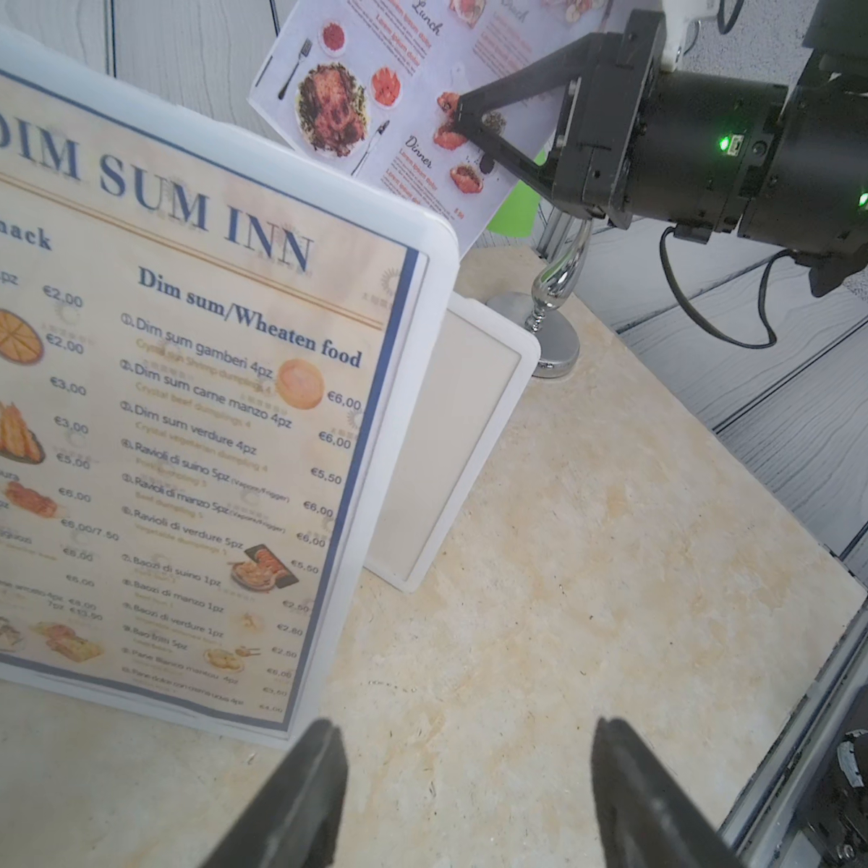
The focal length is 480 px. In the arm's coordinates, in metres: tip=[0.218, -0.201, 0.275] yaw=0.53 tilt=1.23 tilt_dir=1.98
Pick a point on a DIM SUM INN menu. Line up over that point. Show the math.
DIM SUM INN menu: at (127, 317)
Spot straight below the gripper: (306, 864)
Offset right in the picture ≈ -0.116 m
Offset up in the picture ≈ 0.129 m
Picture right, in the arm's axes = (cos(yaw), sin(yaw)) = (cos(0.53), sin(0.53)) = (0.863, 0.506)
Picture up, in the arm's axes = (-sin(yaw), cos(yaw)) = (-0.506, 0.863)
Move = offset right × picture right + offset up × picture up = -0.116 × (0.863, 0.506) + 0.129 × (-0.506, 0.863) = (-0.165, 0.053) m
Target = tip + move = (0.218, -0.201) + (-0.165, 0.053) = (0.053, -0.148) m
Length of the move = √((-0.165)² + 0.053²) = 0.173 m
Lined up before the move (within 0.02 m)? 0.173 ≥ 0.02, so no
